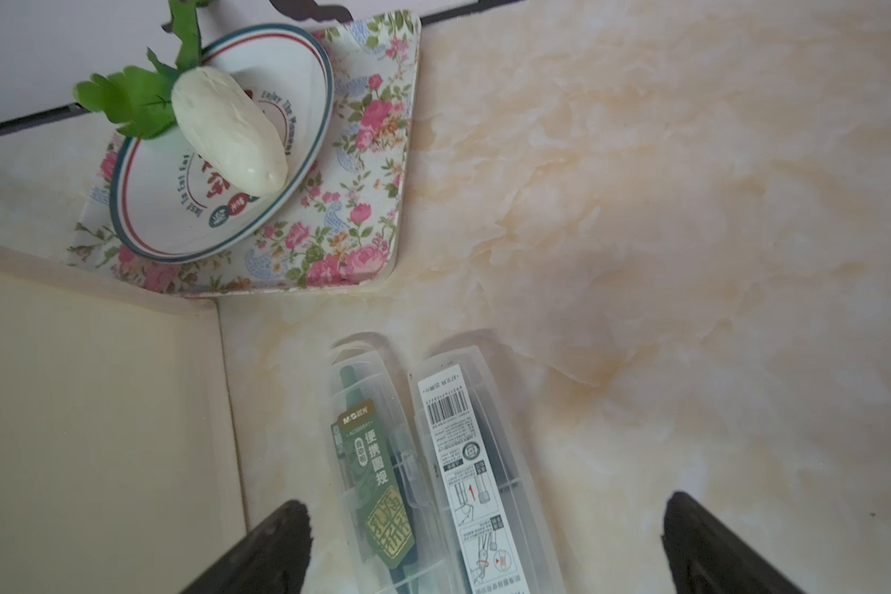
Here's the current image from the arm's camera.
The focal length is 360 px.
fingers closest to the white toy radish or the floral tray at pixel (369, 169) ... the floral tray
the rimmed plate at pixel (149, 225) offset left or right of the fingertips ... left 0.263 meters
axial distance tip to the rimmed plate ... 0.214 meters
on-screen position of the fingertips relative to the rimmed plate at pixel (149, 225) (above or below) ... below
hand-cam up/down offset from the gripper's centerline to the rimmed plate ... up 0.019 meters
